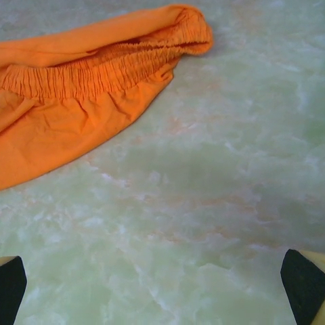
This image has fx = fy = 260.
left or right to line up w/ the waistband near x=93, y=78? Left.
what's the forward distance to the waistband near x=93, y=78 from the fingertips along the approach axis 0.294 metres.
